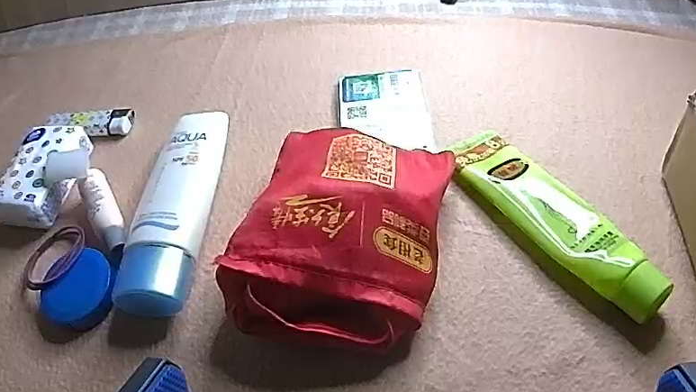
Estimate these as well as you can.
**I need the width of the red cloth bag. (in millimeters)**
97

**Which is farther away in this picture, the red cloth bag or the green tube?**
green tube

**How much distance separates the camera from the blue cap at (x=158, y=276)? (in millimeters)**
258

